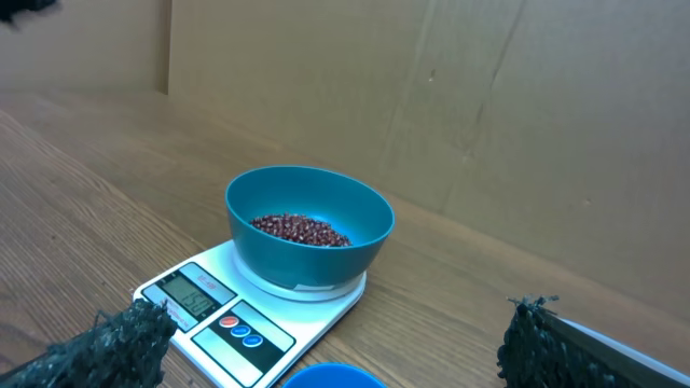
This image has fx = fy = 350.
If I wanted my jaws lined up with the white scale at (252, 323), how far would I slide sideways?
I'd say 78 mm left.
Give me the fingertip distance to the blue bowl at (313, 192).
About 337 mm.
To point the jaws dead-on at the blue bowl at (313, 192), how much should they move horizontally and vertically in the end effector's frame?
Move the gripper 37 mm left and 106 mm down.
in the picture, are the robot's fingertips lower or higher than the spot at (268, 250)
In the picture, the robot's fingertips appear lower than the spot at (268, 250).
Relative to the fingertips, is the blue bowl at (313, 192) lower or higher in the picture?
The blue bowl at (313, 192) is higher in the picture.
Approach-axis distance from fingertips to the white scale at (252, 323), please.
154 mm forward.
